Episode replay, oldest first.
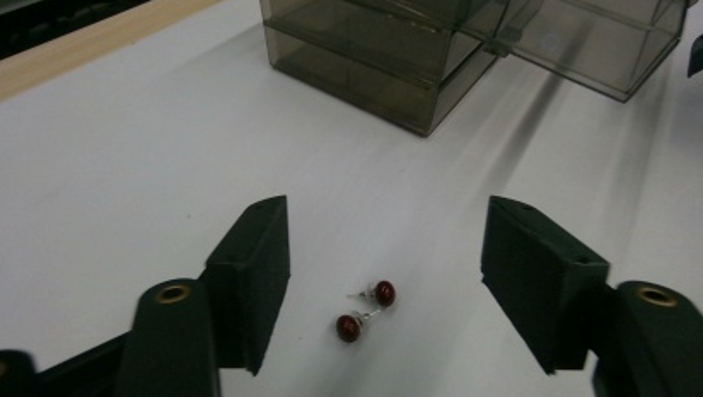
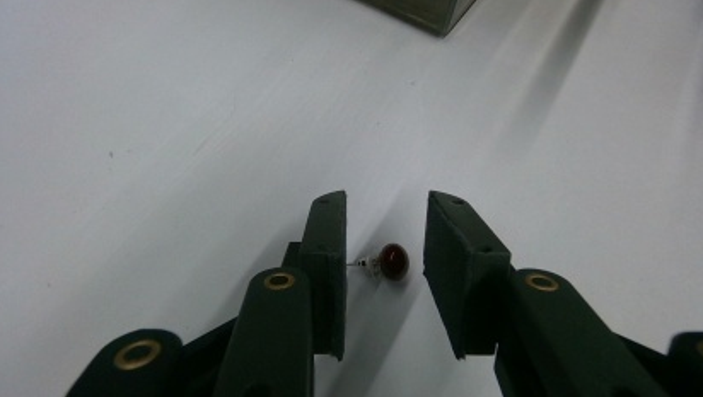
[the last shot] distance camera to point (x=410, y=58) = 16.2 cm
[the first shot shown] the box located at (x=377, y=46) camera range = 20.9 cm
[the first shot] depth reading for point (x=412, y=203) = 20.0 cm
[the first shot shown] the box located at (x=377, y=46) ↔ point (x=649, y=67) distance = 12.7 cm
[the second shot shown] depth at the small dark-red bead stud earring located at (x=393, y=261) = 11.4 cm
